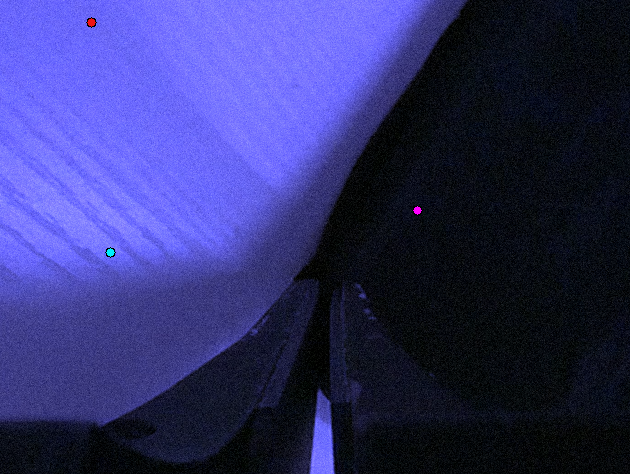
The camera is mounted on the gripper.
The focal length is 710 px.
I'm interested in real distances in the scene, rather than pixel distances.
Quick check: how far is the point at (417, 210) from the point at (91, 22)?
9.4 centimeters
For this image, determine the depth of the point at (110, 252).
13.5 centimeters
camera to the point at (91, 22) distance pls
12.8 centimeters
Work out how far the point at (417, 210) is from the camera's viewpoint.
18.5 centimeters
